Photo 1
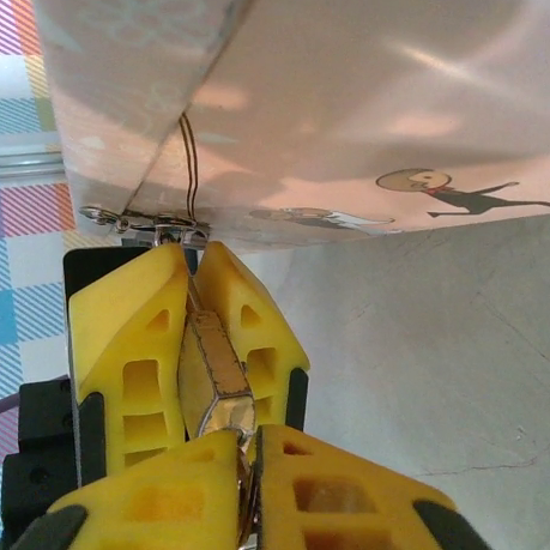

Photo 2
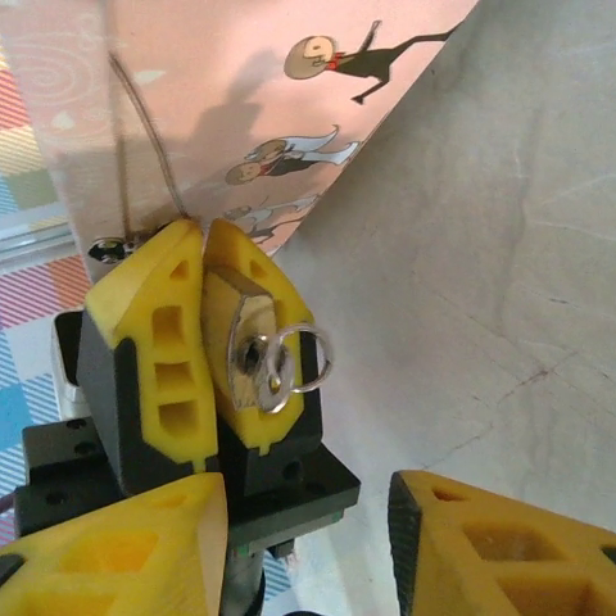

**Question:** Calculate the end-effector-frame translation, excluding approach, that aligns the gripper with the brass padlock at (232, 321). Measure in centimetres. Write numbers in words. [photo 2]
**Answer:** left two centimetres / up two centimetres

